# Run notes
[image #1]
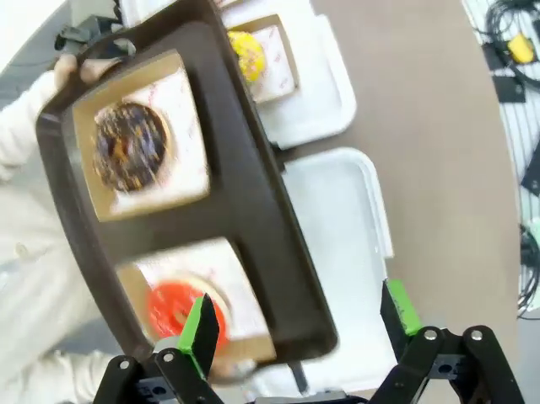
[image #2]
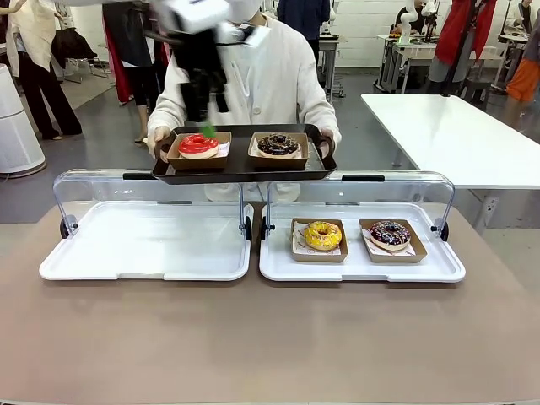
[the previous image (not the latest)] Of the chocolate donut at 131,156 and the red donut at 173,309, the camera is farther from the red donut.
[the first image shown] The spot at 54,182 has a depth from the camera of 314 millimeters.
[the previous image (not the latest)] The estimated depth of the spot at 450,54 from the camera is 375 millimeters.
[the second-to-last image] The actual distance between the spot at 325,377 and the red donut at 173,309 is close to 393 millimeters.
